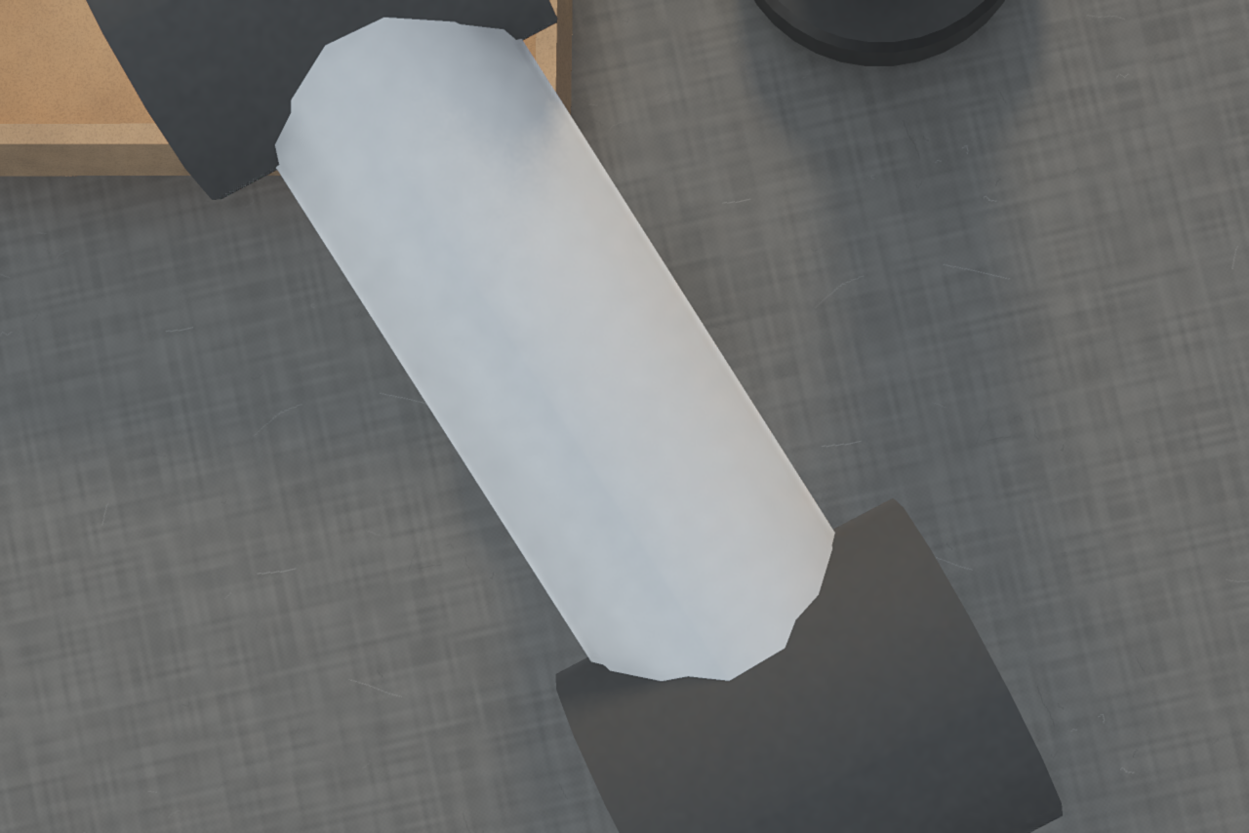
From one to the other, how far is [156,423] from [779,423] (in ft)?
0.95

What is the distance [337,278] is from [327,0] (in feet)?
2.10

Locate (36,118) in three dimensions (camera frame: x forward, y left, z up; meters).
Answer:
(1.227, 0.278, 0.141)

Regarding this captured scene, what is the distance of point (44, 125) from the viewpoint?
3.781 feet

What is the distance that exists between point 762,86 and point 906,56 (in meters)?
0.07

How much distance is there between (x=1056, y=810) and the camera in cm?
60.3

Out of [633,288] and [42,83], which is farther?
[42,83]

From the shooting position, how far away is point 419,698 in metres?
1.19

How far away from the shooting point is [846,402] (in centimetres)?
119.2

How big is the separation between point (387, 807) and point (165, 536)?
6.40 inches

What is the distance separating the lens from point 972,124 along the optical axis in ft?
3.94

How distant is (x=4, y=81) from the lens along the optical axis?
4.036 feet

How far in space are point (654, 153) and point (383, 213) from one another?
62.8cm

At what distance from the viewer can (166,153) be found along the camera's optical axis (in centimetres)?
117.0

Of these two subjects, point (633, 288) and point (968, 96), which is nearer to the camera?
point (633, 288)

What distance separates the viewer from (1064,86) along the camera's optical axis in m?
1.20

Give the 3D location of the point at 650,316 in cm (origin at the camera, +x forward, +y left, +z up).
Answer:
(59.5, -0.6, 2.3)

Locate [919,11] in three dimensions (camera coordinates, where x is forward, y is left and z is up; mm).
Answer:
(1171, -133, 183)

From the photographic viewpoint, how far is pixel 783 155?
1.21 metres

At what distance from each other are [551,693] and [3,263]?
32.9 cm
